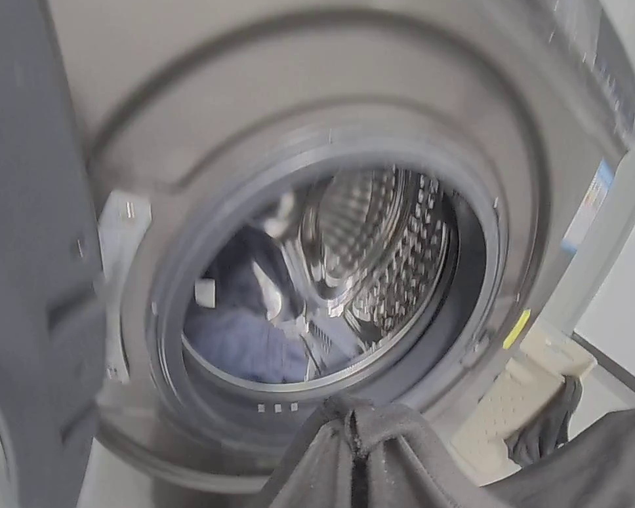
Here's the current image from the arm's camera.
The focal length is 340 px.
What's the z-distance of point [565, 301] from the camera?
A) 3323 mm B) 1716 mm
B)
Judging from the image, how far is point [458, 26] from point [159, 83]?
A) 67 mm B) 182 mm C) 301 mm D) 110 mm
B)
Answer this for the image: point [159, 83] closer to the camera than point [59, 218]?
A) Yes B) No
B)
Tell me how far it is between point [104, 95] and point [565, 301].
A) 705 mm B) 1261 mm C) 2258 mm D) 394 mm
C)
